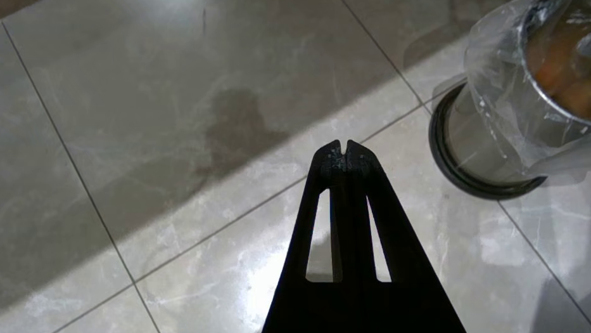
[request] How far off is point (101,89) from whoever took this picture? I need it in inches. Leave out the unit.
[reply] 31.9
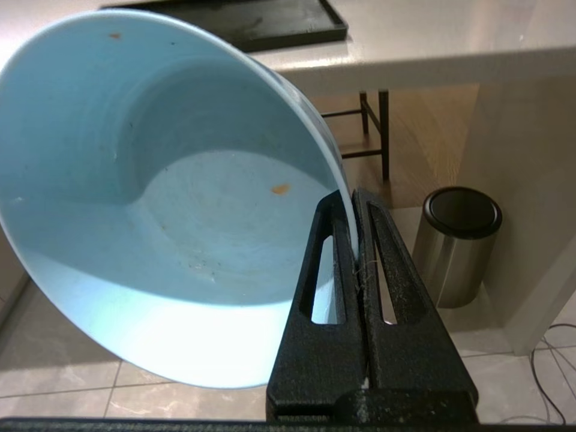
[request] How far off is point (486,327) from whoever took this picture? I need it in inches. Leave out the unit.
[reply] 42.7
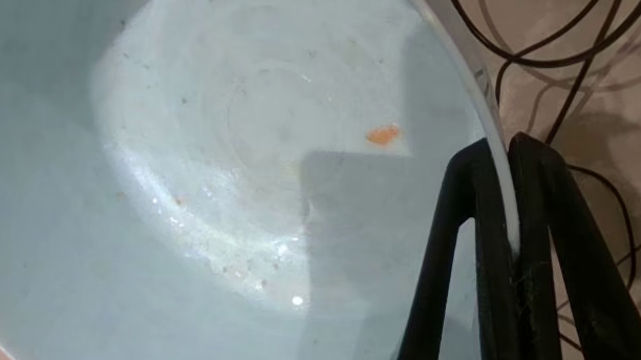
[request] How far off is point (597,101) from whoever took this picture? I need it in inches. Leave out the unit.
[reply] 24.6
